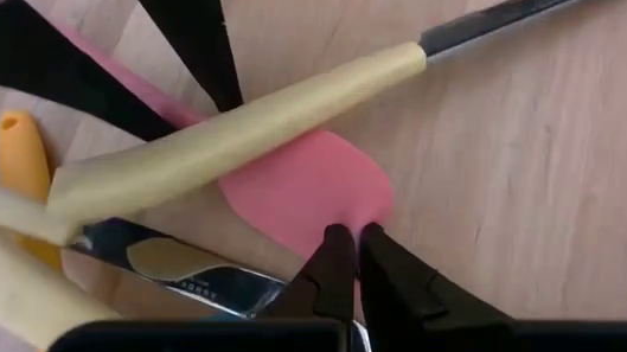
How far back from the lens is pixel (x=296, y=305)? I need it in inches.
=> It's about 2.4 in away.
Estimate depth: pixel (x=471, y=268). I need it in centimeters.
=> Close to 12.2 cm.
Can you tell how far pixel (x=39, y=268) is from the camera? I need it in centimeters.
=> I'd estimate 11.9 cm.
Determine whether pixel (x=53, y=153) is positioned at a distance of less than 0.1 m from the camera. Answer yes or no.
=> No
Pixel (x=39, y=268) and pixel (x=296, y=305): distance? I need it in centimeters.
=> ~10.2 cm
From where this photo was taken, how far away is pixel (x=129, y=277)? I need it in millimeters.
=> About 142 mm.
